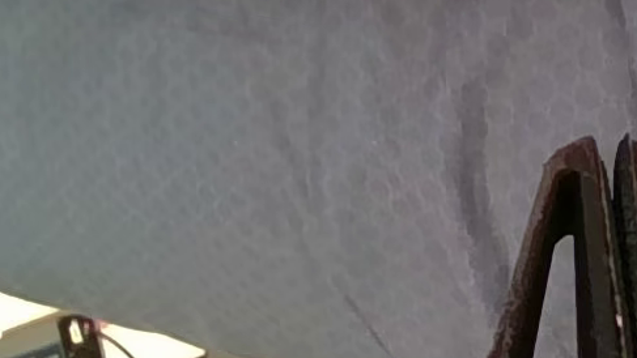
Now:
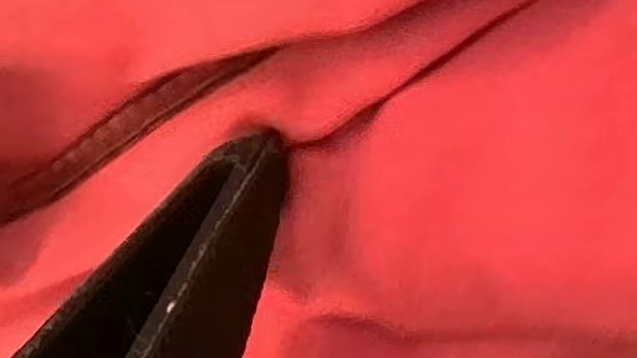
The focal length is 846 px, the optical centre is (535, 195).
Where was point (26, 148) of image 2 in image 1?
out of view
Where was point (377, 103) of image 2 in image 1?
out of view
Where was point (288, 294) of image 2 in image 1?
out of view
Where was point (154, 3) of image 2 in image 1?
out of view
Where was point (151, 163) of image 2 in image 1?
out of view
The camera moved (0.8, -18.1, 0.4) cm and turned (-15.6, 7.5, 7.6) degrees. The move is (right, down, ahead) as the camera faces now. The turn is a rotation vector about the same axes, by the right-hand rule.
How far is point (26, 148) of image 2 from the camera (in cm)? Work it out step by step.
Same point in image 1: out of view, so can't triangulate
Depth ≈ 11.4 cm
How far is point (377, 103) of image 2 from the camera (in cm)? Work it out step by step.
Same point in image 1: out of view, so can't triangulate
Depth ≈ 10.3 cm
